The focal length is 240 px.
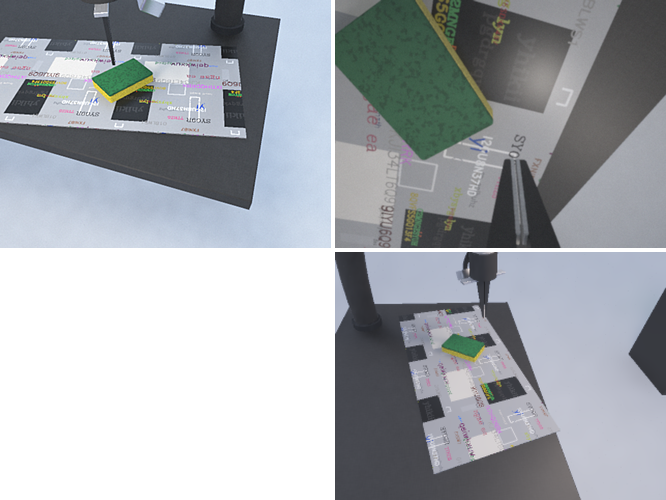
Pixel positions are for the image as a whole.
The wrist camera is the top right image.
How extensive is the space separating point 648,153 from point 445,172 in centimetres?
120.7

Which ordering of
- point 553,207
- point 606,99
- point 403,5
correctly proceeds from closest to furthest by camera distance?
point 403,5 → point 606,99 → point 553,207

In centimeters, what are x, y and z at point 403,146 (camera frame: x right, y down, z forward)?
(-9.4, 2.2, 22.4)

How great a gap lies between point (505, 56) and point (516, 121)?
6.0 cm

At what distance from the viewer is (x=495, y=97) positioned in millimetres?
206

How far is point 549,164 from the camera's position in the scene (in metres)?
0.245

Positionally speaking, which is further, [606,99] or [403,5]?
[606,99]

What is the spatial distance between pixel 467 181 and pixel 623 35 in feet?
0.639

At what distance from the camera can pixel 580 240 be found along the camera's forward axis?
1.443 metres

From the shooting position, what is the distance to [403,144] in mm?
223

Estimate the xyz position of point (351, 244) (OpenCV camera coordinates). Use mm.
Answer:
(-183, 149, 285)

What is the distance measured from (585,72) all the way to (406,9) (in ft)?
0.471

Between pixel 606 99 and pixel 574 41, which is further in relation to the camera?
pixel 606 99

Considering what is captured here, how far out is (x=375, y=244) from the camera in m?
0.287

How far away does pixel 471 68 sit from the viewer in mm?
193

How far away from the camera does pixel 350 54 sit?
159 mm

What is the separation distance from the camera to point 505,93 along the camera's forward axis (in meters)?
0.204

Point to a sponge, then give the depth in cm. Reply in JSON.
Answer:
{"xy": [411, 76], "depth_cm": 16.8}
